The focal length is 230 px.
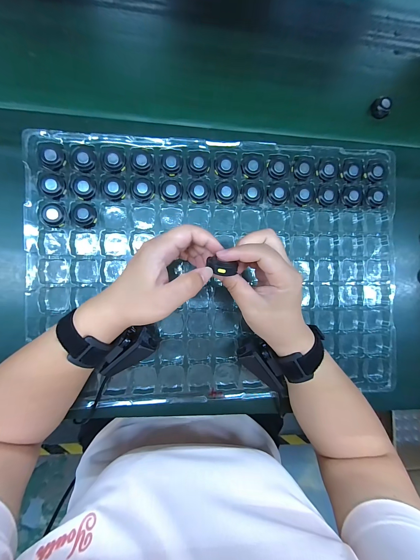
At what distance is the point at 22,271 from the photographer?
304mm

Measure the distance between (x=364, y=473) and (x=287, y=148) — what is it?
0.423 m

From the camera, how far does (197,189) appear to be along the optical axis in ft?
1.035

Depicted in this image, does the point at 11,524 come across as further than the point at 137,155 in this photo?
No

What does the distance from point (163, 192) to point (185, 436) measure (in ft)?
1.141

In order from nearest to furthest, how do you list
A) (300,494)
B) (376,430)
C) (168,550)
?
(168,550) → (300,494) → (376,430)

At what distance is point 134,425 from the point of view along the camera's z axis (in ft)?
1.199

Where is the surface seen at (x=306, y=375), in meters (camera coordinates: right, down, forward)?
(0.104, 0.102, 0.250)

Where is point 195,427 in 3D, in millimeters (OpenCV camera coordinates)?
(-22, 221, 349)

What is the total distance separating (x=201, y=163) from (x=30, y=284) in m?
0.275

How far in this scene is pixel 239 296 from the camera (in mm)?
231

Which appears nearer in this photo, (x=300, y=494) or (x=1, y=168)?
(x=300, y=494)

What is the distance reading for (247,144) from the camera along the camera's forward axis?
32.3 centimetres

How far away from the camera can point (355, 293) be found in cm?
34.9

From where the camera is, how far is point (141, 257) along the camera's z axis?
206 millimetres

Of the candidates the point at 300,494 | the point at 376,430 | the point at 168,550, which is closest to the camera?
the point at 168,550

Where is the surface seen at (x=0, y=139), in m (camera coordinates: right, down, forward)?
(-0.272, -0.183, 0.303)

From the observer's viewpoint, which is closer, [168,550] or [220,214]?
[168,550]

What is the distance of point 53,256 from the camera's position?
0.987ft

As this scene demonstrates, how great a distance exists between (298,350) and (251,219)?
0.189 metres

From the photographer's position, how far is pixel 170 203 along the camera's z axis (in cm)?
31.6

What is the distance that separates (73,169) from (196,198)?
16.2 cm

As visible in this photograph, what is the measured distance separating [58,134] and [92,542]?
422 mm
